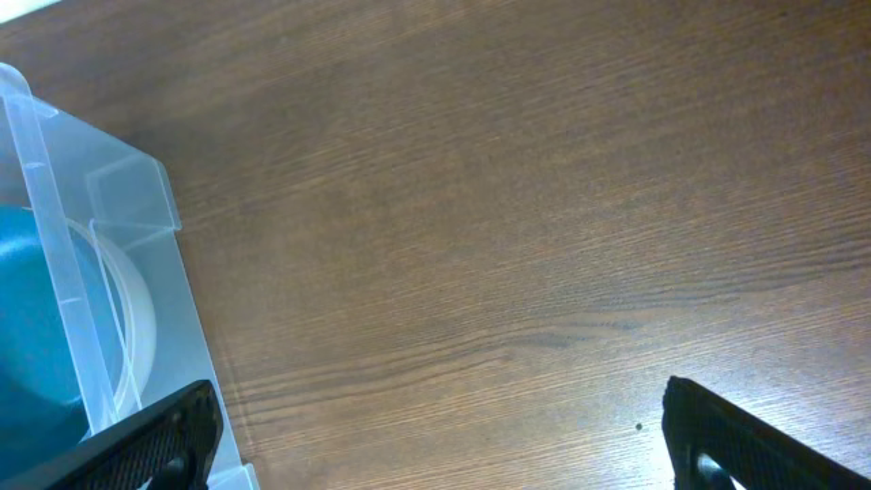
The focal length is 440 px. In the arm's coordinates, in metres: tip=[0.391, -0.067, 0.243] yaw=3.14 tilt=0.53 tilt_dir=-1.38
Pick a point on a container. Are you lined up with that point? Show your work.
Container: pixel (79, 178)
Spot straight below the gripper: (470, 319)
Gap right in the picture ≈ -0.254 m
Gap up in the picture ≈ 0.096 m
Picture right, in the arm's axes = (cos(yaw), sin(yaw)) = (cos(3.14), sin(3.14)) = (-1.000, 0.002)
Picture up, in the arm's axes = (-sin(yaw), cos(yaw)) = (-0.002, -1.000)
Move = gap right * picture right + gap up * picture up = -0.254 * (-1.000, 0.002) + 0.096 * (-0.002, -1.000) = (0.254, -0.097) m
Goal = tip + move = (0.391, -0.067) + (0.254, -0.097) = (0.645, -0.164) m
Length of the move = sqrt(0.254^2 + (-0.097)^2) = 0.272 m
Lined up (within 0.02 m)? 0.272 >= 0.02, so no
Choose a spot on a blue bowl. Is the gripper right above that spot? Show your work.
Blue bowl: pixel (44, 421)
Spot straight below the gripper: (470, 319)
Gap right in the picture ≈ -0.335 m
Gap up in the picture ≈ -0.083 m
Picture right, in the arm's axes = (cos(yaw), sin(yaw)) = (cos(3.14), sin(3.14)) = (-1.000, 0.002)
Picture up, in the arm's axes = (-sin(yaw), cos(yaw)) = (-0.002, -1.000)
Move = gap right * picture right + gap up * picture up = -0.335 * (-1.000, 0.002) + (-0.083) * (-0.002, -1.000) = (0.335, 0.082) m
Goal = tip + move = (0.391, -0.067) + (0.335, 0.082) = (0.726, 0.015) m
Length of the move = sqrt(0.335^2 + 0.082^2) = 0.345 m
Lined up (within 0.02 m)? 0.345 >= 0.02, so no
